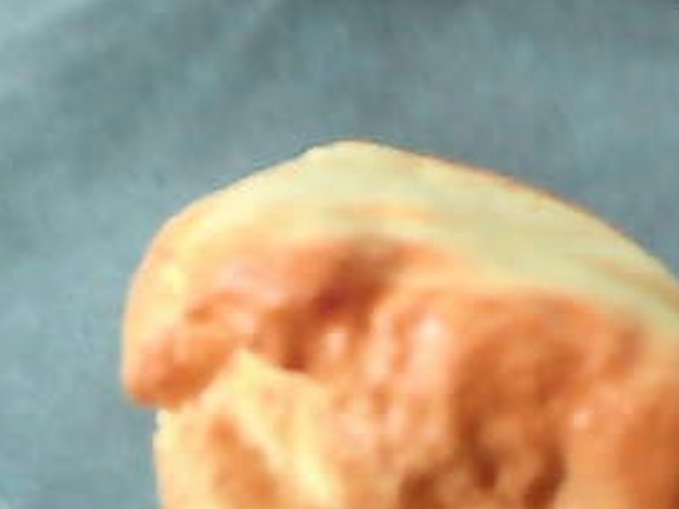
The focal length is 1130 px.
Input: What's the distance from my viewpoint to the golden-brown bread at (427, 447)? Use a full sentence.
Output: The estimated depth of the golden-brown bread at (427, 447) from the camera is 3.1 inches.
Input: Give me the range from the camera to the surface at (342, 430). Use a full sentence.
Output: The surface at (342, 430) has a depth from the camera of 3.1 inches.
Input: How far does the camera sit from the surface at (652, 184)? Use a full sentence.
Output: From the lens, the surface at (652, 184) is about 15.2 inches away.
Input: If you measured from the camera, would the surface at (281, 199) or the surface at (279, 71) be closer? Use a full sentence.
Output: Comparing the surface at (281, 199) with the surface at (279, 71), the nearer to the camera is the surface at (281, 199).
